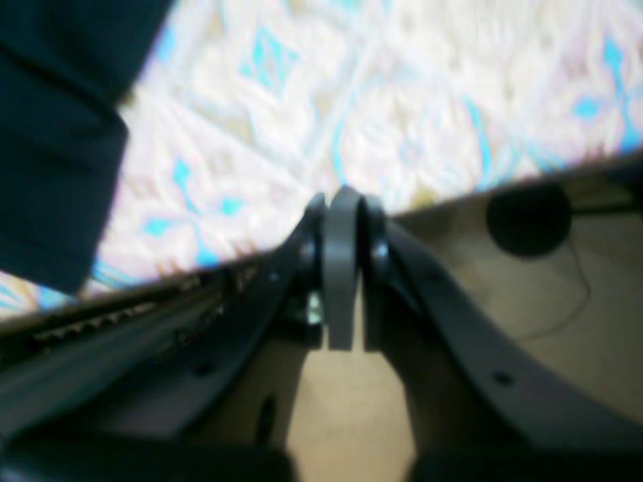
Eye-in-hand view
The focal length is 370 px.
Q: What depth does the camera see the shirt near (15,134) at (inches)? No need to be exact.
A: It's about 8 inches away.
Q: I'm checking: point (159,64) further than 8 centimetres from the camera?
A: yes
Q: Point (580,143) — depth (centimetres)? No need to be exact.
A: It's roughly 20 centimetres from the lens.
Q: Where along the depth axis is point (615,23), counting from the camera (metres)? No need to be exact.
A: The camera is 0.19 metres from point (615,23).
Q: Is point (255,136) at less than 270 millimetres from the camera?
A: yes
